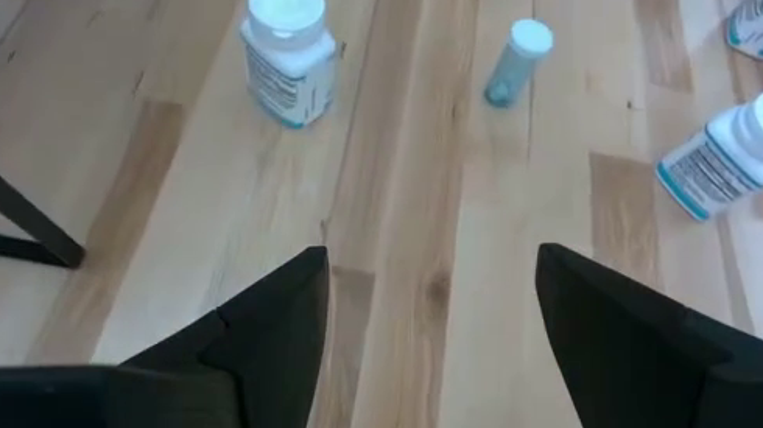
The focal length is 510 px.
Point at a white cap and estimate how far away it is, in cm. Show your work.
Position in the image: (531, 38)
Endpoints: (509, 38), (553, 38)
Size in pixels = 553 - 509 = 44 px
Actual size ~ 2.7 cm
Distance = focal length * actual size / size in pixels = 510 * 2.7 / 44 = 31.3 cm
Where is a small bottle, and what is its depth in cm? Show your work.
Position in the image: (290, 42)
Endpoints: (247, 58), (335, 45)
Size in pixels = sqrt((335 - 247)**2 + (58 - 45)**2) = 89 px
Actual size ~ 4.9 cm
Distance = focal length * actual size / size in pixels = 510 * 4.9 / 89 = 28.1 cm
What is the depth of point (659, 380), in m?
0.066
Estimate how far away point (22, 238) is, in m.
0.263
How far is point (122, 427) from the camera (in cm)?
3.8
